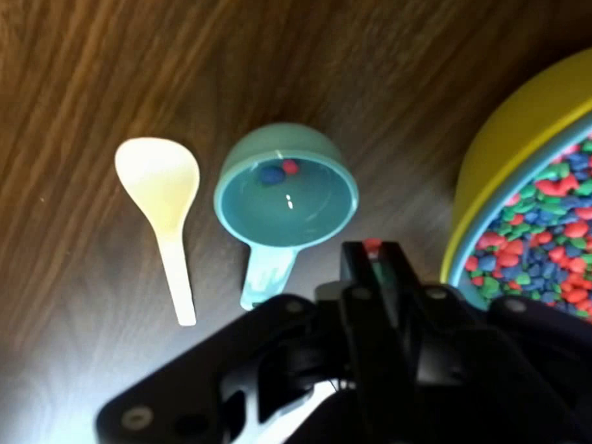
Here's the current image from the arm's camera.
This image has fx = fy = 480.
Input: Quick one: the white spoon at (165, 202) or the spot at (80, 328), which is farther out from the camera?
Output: The spot at (80, 328) is more distant.
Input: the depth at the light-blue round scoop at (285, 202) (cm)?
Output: 22.5 centimetres from the camera.
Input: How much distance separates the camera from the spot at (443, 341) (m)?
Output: 0.106 metres or so.
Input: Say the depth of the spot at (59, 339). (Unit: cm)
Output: 31.1 centimetres or so.
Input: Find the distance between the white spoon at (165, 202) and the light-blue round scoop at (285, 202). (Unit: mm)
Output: That's roughly 59 millimetres.
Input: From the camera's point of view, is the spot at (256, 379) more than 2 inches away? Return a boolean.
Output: True
